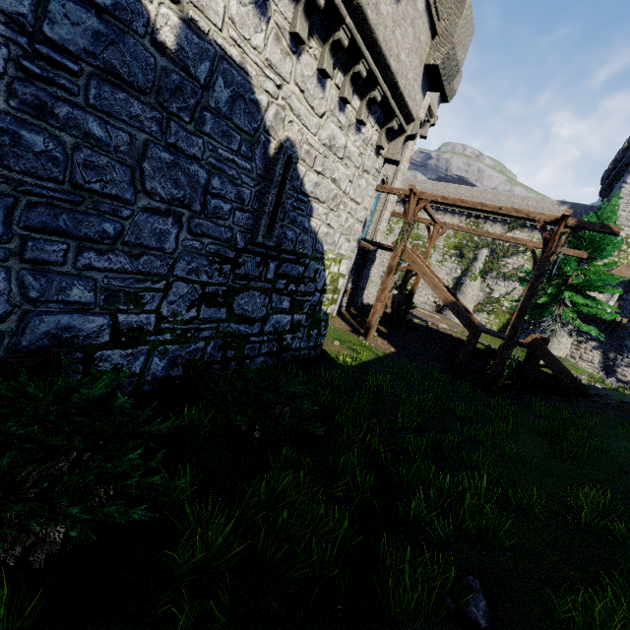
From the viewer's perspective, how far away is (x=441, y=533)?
15.2ft

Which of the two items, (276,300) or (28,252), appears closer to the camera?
(28,252)

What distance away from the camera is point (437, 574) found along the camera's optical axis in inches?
159

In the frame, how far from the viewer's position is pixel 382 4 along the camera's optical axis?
687 cm

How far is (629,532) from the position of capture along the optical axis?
4.59 meters

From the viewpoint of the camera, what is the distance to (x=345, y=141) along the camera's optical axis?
8375 mm

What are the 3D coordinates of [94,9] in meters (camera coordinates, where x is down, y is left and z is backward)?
(-3.55, 2.56, -3.66)

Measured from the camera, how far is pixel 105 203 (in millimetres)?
4449

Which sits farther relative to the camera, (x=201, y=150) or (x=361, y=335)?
(x=361, y=335)

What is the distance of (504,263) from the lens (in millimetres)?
37594

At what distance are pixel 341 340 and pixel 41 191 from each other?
11618mm

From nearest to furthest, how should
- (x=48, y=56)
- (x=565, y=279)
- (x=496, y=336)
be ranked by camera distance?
(x=48, y=56), (x=496, y=336), (x=565, y=279)

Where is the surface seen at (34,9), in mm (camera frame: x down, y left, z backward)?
(-3201, 2933, -3299)

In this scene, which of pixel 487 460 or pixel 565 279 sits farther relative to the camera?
pixel 565 279

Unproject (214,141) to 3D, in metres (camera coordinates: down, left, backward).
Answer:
(-2.99, 1.74, -5.42)

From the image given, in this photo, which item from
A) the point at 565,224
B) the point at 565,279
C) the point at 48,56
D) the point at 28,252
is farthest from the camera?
the point at 565,279

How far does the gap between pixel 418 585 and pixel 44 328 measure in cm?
579

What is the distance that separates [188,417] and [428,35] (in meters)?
11.8

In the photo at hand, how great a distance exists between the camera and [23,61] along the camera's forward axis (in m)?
3.36

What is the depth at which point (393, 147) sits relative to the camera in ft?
33.7

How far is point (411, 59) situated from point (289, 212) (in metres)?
5.70

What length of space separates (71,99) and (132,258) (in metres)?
2.09

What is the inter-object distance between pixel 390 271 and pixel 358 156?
26.0 feet
